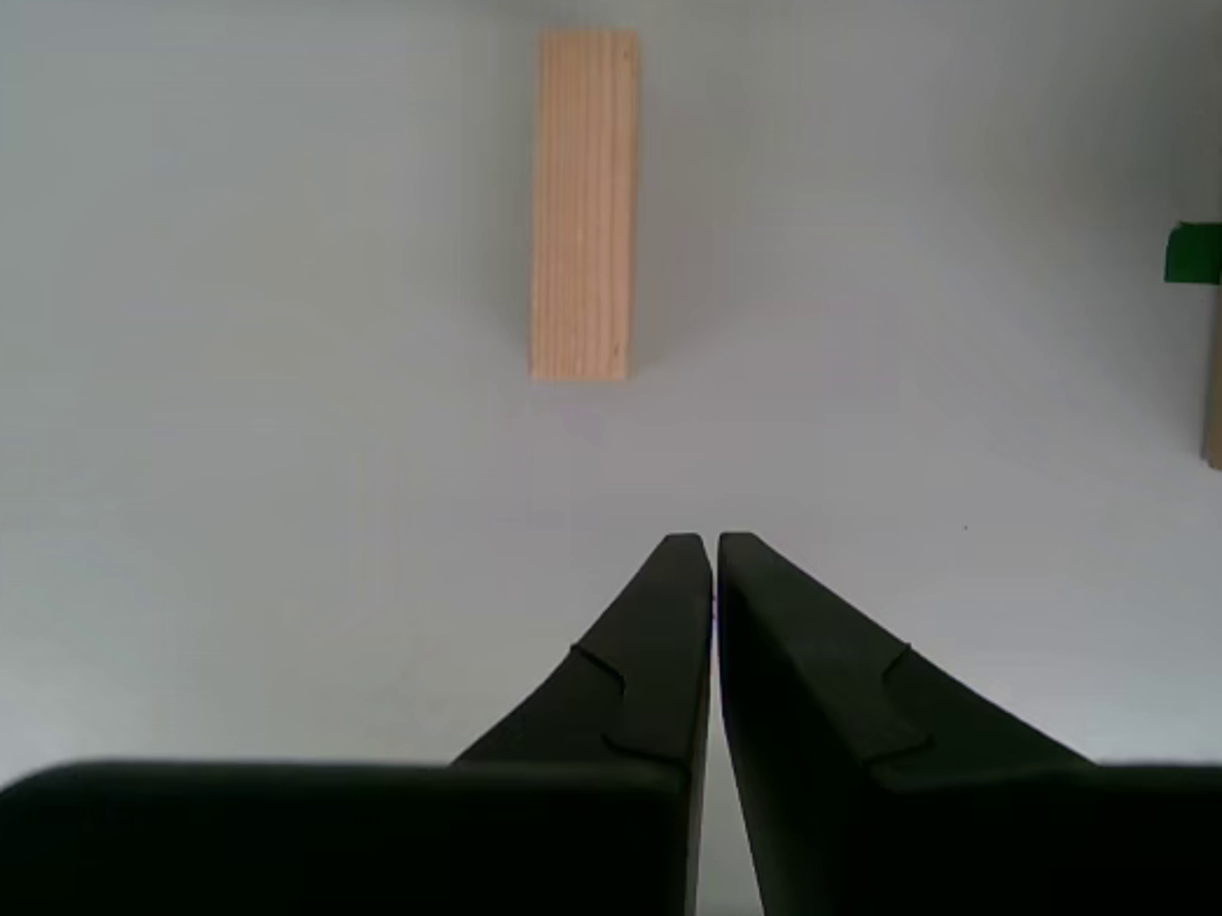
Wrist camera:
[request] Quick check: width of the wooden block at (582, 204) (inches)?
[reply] About 1.4 in
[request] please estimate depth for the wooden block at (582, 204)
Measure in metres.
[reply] About 0.323 m
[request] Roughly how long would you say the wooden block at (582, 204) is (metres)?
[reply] About 0.122 m
